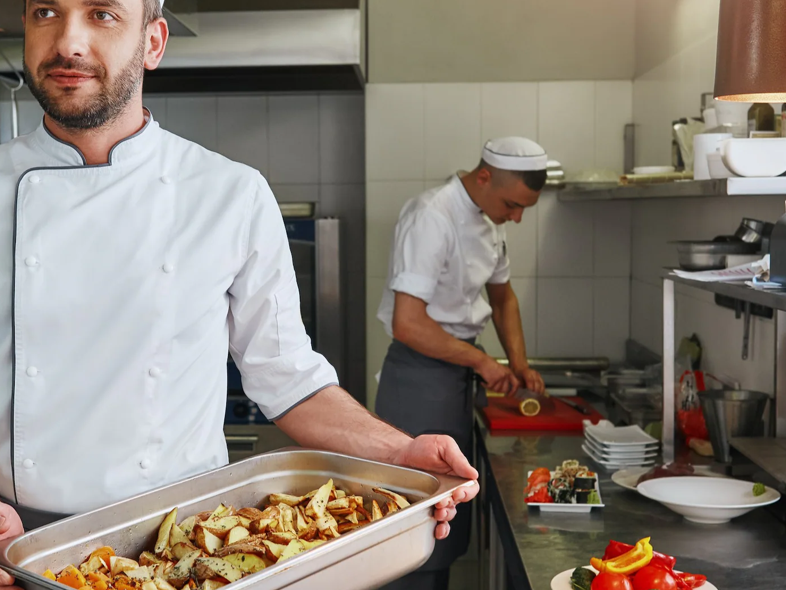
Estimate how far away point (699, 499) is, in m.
2.002
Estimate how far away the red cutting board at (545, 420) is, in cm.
304.5
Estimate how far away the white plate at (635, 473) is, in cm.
228.7
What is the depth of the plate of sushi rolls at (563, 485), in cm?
213.9
